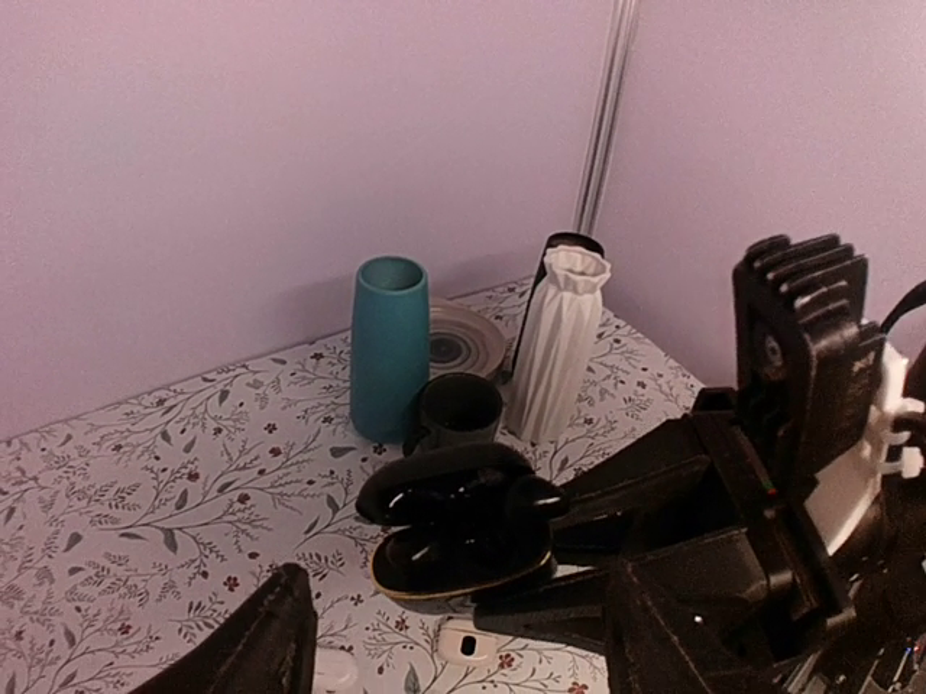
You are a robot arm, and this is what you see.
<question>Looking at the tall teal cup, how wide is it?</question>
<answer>81mm</answer>
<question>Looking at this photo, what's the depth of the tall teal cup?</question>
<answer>493mm</answer>
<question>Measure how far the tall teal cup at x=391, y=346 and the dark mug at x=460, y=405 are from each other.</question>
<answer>120mm</answer>
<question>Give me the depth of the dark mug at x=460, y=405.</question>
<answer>562mm</answer>
